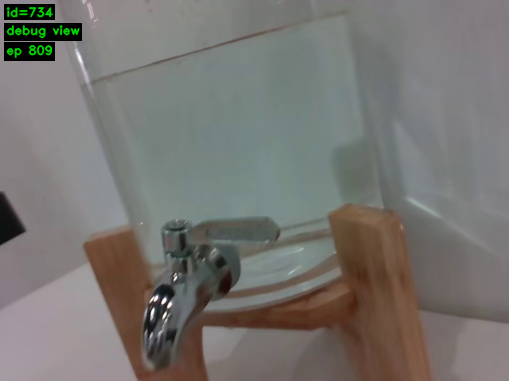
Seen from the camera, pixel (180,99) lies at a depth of 23.3 centimeters.
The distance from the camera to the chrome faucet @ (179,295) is 21.4 centimeters.
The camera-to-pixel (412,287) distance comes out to 22.7 centimeters.
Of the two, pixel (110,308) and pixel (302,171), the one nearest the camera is pixel (302,171).
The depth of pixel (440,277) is 37.6 centimeters.
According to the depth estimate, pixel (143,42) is 22.7 centimeters from the camera.
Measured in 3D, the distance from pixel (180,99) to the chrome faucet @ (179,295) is 9.3 centimeters.
